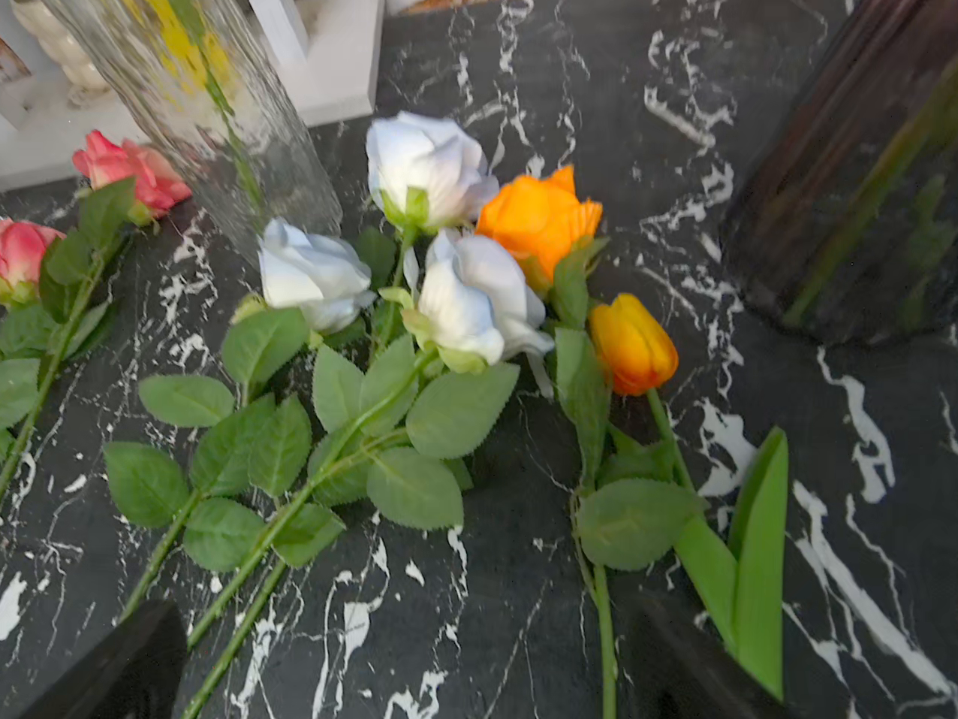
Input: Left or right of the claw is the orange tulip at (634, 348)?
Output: right
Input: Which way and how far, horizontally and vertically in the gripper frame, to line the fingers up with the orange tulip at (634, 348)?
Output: right 103mm; down 21mm
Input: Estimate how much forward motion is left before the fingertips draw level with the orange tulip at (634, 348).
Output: 142mm
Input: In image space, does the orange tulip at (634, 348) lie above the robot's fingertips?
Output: yes
